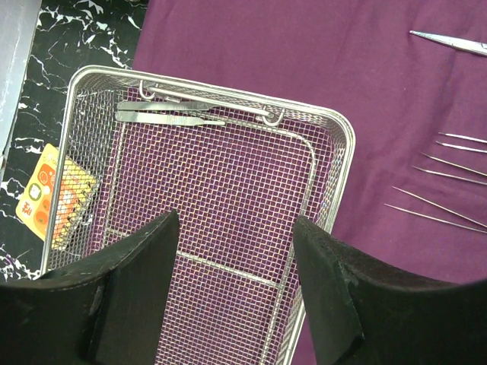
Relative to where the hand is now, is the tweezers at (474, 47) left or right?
right
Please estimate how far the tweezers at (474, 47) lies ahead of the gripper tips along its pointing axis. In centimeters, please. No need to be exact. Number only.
17
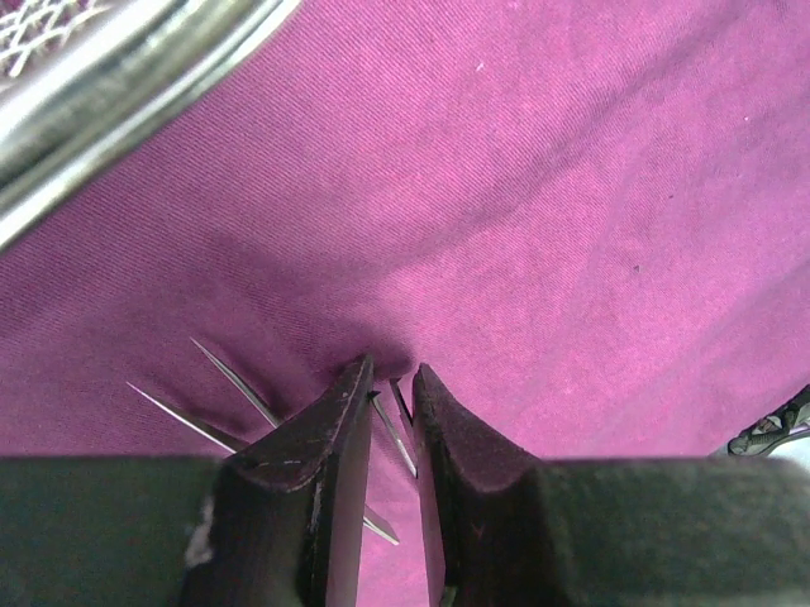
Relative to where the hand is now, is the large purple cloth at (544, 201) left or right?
right
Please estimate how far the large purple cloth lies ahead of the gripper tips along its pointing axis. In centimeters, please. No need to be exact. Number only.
3
